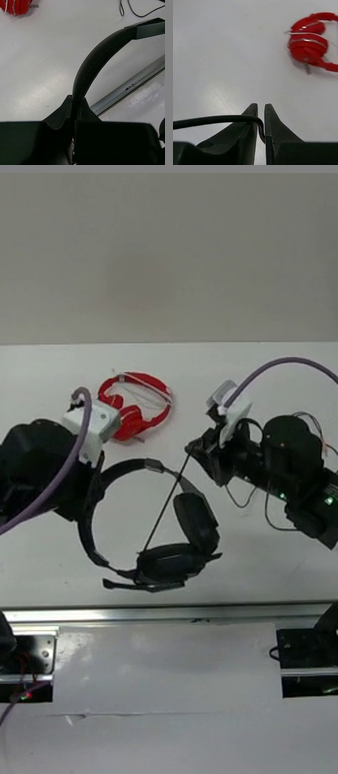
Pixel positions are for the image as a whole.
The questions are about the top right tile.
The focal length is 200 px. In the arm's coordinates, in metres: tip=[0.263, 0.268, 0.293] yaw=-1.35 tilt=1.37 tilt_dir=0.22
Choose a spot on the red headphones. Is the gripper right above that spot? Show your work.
Red headphones: at (325, 48)
Spot straight below the gripper: (265, 159)
Offset right in the image ≈ 0.133 m
Offset up in the image ≈ 0.228 m
Image right, in the arm's axes = (cos(yaw), sin(yaw)) = (cos(-1.35), sin(-1.35)) = (0.219, -0.976)
Image up, in the arm's axes = (-sin(yaw), cos(yaw)) = (0.976, 0.219)
Move = offset right × image right + offset up × image up = 0.133 × (0.219, -0.976) + 0.228 × (0.976, 0.219) = (0.252, -0.080) m
New position = tip + move = (0.263, 0.268) + (0.252, -0.080) = (0.515, 0.188) m
Length of the move = √(0.252² + (-0.080)²) = 0.264 m
Lined up (within 0.02 m)? 0.264 ≥ 0.02, so no
